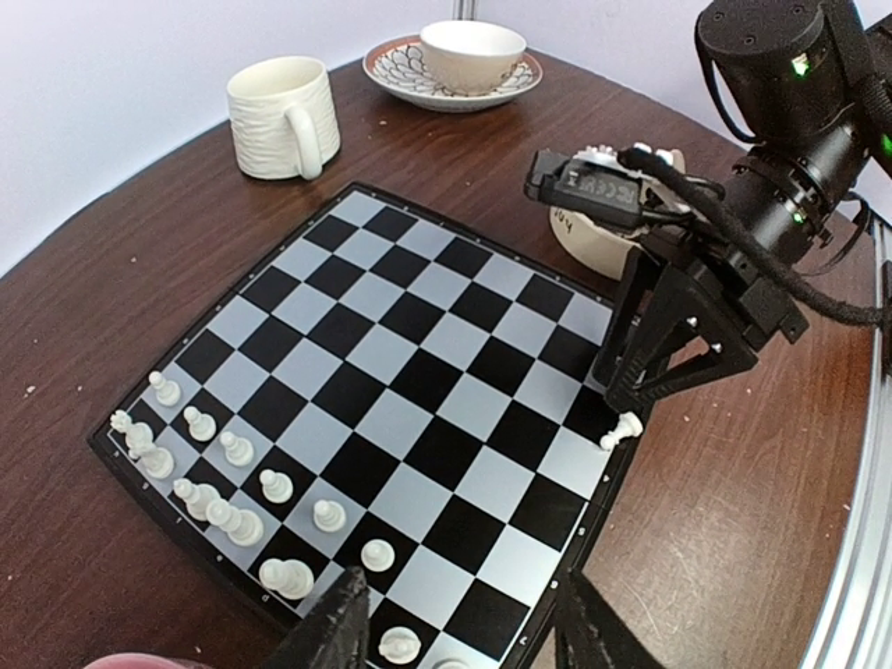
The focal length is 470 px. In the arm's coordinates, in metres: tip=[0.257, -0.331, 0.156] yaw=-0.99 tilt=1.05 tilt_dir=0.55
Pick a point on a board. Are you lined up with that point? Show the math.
Board: pixel (397, 361)
Spot straight below the gripper: (447, 618)
Error right in the picture ≈ -0.032 m
Error up in the picture ≈ 0.141 m
Picture right, in the arm's axes = (cos(yaw), sin(yaw)) = (cos(-0.99), sin(-0.99)) = (0.549, -0.836)
Picture up, in the arm's axes = (-sin(yaw), cos(yaw)) = (0.836, 0.549)
Move = error right · picture right + error up · picture up = -0.032 · (0.549, -0.836) + 0.141 · (0.836, 0.549) = (0.100, 0.104) m
Goal = tip + move = (0.257, -0.331) + (0.100, 0.104) = (0.357, -0.227) m
Length of the move = √(0.100² + 0.104²) = 0.144 m
Lined up (within 0.02 m)? 0.144 ≥ 0.02, so no
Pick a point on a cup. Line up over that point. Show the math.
Cup: pixel (286, 133)
Spot straight below the gripper: (447, 618)
Error right in the picture ≈ -0.144 m
Error up in the picture ≈ 0.333 m
Picture right, in the arm's axes = (cos(yaw), sin(yaw)) = (cos(-0.99), sin(-0.99)) = (0.549, -0.836)
Picture up, in the arm's axes = (-sin(yaw), cos(yaw)) = (0.836, 0.549)
Move = error right · picture right + error up · picture up = -0.144 · (0.549, -0.836) + 0.333 · (0.836, 0.549) = (0.199, 0.303) m
Goal = tip + move = (0.257, -0.331) + (0.199, 0.303) = (0.456, -0.028) m
Length of the move = √(0.199² + 0.303²) = 0.363 m
Already lined up (within 0.02 m)? 0.363 ≥ 0.02, so no
